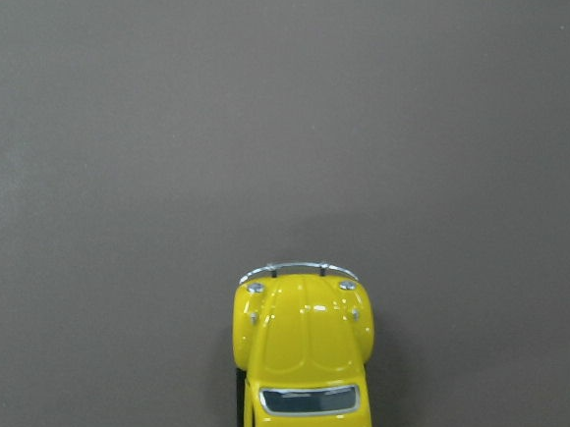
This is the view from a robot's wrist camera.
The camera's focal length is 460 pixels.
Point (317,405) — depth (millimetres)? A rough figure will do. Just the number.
124
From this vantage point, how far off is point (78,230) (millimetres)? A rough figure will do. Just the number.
193
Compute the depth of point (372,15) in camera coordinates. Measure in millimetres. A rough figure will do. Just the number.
244
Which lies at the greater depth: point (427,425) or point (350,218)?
point (350,218)
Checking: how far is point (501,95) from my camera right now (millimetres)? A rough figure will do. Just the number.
232
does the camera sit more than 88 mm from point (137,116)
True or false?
true
